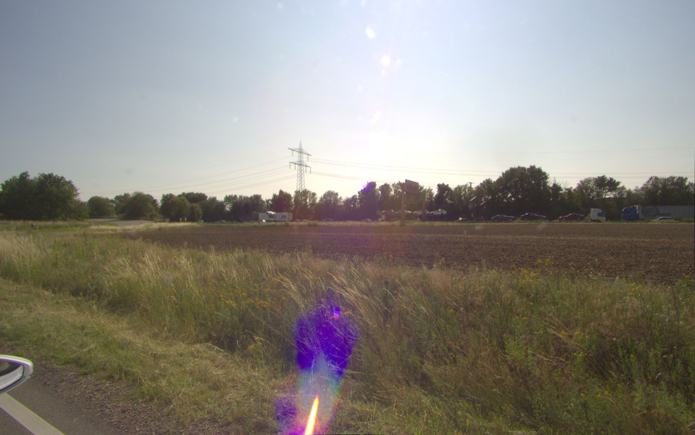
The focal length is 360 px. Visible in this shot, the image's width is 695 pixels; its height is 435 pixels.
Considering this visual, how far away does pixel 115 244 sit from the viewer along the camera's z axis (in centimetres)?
1239

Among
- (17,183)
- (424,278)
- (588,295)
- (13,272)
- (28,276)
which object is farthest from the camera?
(17,183)

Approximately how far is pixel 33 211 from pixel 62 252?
8206 centimetres

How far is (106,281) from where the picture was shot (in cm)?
821

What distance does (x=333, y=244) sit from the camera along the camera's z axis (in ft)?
53.9

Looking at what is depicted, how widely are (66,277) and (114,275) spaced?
126cm

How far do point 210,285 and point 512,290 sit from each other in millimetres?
5751

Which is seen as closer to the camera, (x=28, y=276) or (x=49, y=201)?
(x=28, y=276)

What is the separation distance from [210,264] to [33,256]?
26.2 ft

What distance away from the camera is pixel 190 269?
7278mm

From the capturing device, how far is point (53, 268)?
382 inches

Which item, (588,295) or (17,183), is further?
(17,183)

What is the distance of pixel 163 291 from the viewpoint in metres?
6.68

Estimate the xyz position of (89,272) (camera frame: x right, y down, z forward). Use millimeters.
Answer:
(-6842, 1222, 9423)

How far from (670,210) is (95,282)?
100506 mm

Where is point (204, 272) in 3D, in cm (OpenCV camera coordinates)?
(-321, 104, 796)

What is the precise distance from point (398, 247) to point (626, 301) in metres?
10.8

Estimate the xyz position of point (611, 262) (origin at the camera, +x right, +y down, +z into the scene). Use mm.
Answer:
(7255, 1008, 9788)

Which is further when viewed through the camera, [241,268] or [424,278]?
[241,268]

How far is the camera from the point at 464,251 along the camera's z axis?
12.8 m

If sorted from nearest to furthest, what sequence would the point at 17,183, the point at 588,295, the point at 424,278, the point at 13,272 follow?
the point at 588,295 → the point at 424,278 → the point at 13,272 → the point at 17,183

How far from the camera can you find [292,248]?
14.8 m

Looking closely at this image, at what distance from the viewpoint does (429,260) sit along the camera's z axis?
35.0 feet
